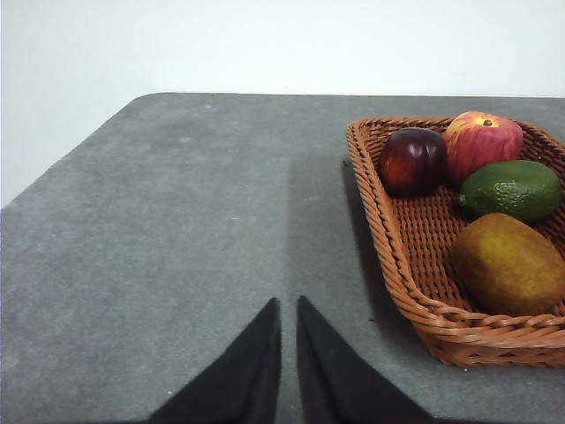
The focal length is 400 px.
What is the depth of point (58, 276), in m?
0.31
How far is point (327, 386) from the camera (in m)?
0.08
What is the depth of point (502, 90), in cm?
70.8
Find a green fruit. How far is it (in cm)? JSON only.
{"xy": [511, 187], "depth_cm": 31.9}
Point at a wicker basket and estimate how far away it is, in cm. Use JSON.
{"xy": [415, 291], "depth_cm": 20.7}
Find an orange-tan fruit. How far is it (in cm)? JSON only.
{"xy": [509, 263], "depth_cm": 24.6}
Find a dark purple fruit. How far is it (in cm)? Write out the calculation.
Location: (413, 160)
Edges: (378, 162), (446, 162)
Span in pixels = 446 - 378 = 68 px
Actual span ≈ 6.1 cm
Distance from the camera = focal length × actual span / span in pixels = 400 × 6.1 / 68 = 35.9 cm
